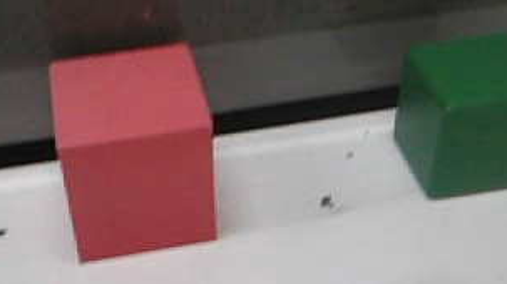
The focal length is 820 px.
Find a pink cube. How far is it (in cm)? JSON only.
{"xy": [134, 129], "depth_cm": 31.1}
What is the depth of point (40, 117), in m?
0.390
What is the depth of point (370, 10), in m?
0.374
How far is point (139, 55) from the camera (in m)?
0.348
